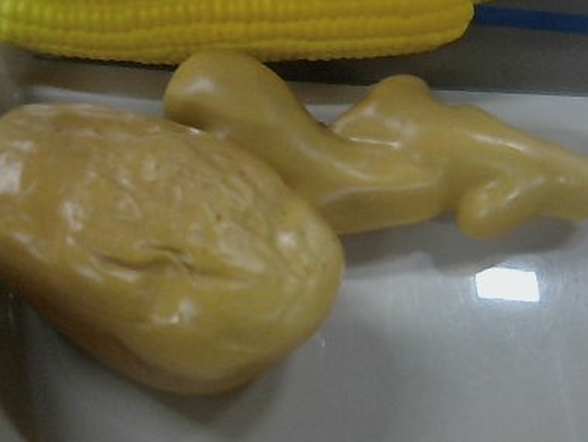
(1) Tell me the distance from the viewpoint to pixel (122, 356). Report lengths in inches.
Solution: 7 inches
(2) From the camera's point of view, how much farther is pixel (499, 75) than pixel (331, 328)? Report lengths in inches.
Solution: 2 inches
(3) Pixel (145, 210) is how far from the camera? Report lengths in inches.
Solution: 6 inches
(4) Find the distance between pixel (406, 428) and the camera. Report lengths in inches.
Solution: 8 inches
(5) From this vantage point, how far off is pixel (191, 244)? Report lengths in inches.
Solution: 6 inches
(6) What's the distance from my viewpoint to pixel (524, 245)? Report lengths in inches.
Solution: 9 inches
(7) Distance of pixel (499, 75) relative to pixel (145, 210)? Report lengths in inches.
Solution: 6 inches
